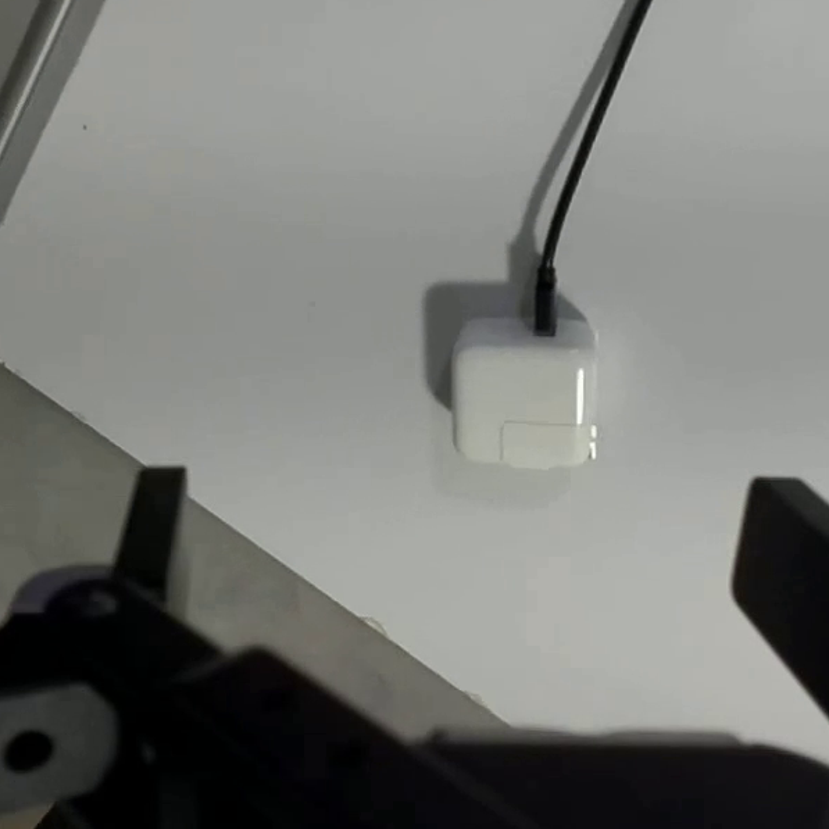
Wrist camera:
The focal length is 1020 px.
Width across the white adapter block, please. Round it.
Side to side, the width of the white adapter block is about 4cm.

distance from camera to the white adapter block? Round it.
From the viewpoint of this photo, the white adapter block is 33cm away.

